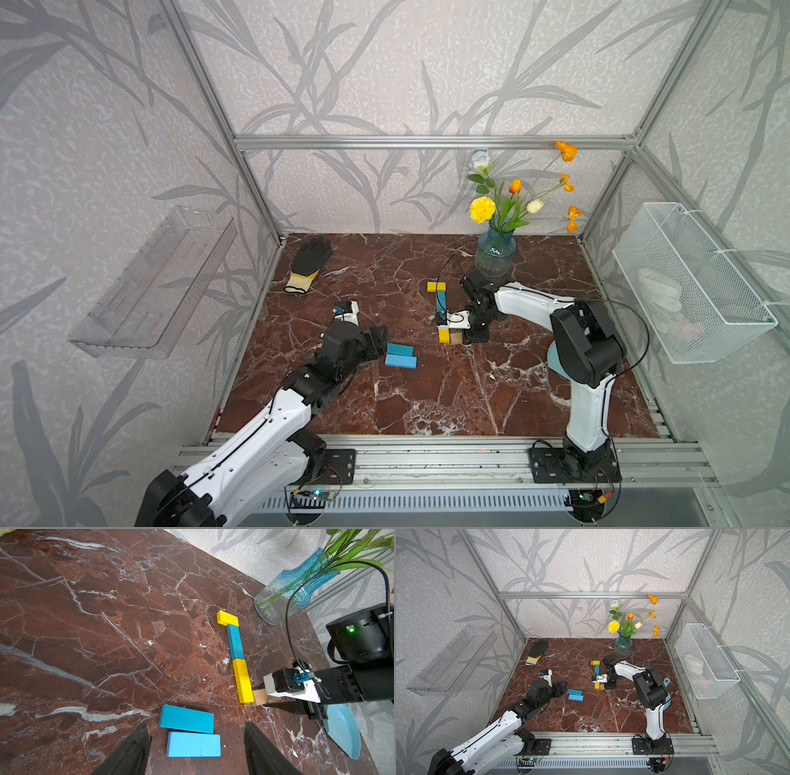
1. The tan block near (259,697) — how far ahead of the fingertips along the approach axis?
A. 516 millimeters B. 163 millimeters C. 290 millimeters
B
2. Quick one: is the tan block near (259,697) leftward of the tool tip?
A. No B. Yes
A
